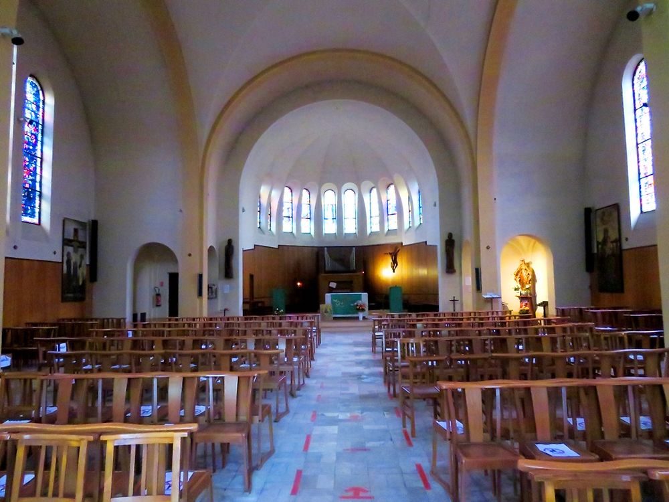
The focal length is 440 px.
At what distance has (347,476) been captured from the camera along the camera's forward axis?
3.33m

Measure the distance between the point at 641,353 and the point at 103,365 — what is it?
4.95 m

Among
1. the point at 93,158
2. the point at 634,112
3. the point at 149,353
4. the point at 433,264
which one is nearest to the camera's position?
the point at 149,353

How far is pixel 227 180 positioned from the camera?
587 inches

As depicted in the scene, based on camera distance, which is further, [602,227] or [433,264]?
[433,264]

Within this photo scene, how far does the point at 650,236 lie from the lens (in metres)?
10.2

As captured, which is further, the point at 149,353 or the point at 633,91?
the point at 633,91

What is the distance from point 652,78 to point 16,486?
759 centimetres

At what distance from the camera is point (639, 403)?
3.06 m

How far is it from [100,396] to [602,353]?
3953 mm

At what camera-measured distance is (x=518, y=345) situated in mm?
5910

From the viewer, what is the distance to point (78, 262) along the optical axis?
12.4 m

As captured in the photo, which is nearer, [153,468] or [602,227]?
[153,468]

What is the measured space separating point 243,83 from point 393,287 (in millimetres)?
9146

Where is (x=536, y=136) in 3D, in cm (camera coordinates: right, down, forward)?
(600, -339, 1311)

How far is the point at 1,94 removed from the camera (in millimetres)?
5062

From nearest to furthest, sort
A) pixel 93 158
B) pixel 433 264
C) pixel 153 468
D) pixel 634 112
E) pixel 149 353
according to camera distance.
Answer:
pixel 153 468
pixel 149 353
pixel 634 112
pixel 93 158
pixel 433 264

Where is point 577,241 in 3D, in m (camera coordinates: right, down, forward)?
(7.15, -0.29, 13.00)

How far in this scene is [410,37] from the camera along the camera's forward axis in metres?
11.8

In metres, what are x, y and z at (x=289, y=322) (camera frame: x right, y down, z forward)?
(-0.89, 1.41, 8.71)

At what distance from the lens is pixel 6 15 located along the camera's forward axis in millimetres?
5164

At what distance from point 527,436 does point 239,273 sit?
12611mm

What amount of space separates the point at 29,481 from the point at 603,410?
3.37 m
